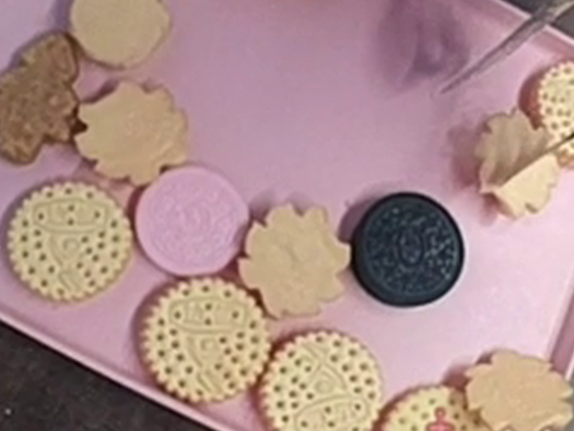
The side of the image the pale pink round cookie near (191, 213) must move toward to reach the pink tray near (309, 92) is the right.
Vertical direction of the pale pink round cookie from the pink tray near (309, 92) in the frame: down
